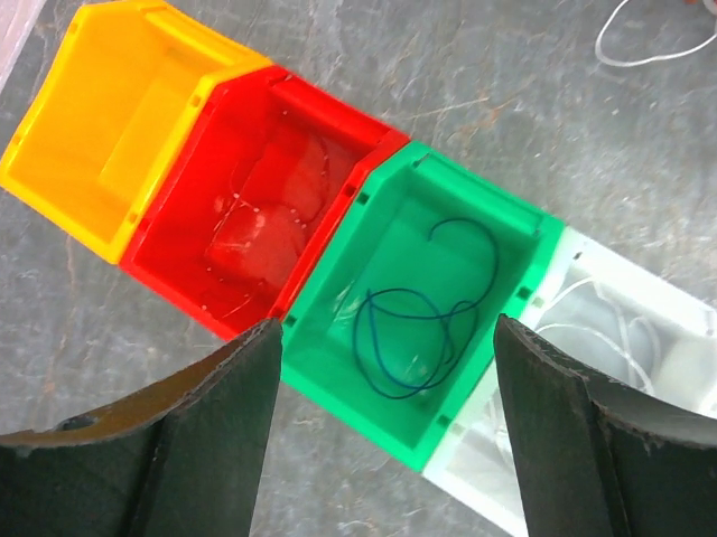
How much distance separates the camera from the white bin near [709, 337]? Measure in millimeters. 278
